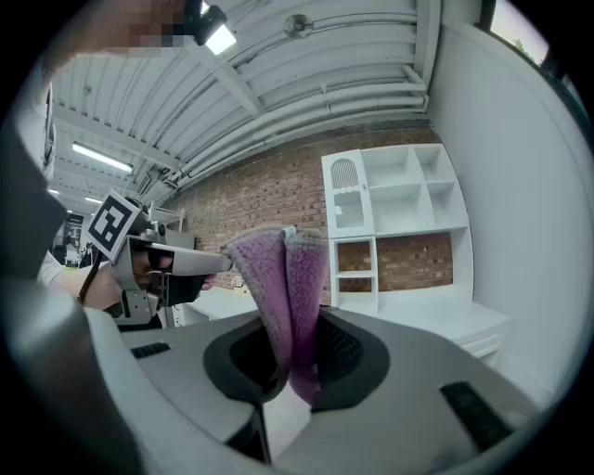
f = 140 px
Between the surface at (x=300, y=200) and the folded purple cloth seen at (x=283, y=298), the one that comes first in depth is the folded purple cloth seen at (x=283, y=298).
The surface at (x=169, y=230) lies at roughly 160 cm from the camera.
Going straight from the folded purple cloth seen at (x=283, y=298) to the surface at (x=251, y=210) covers 168 cm.
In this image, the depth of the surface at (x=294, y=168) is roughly 148 cm.
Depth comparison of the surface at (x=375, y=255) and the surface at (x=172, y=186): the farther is the surface at (x=172, y=186).
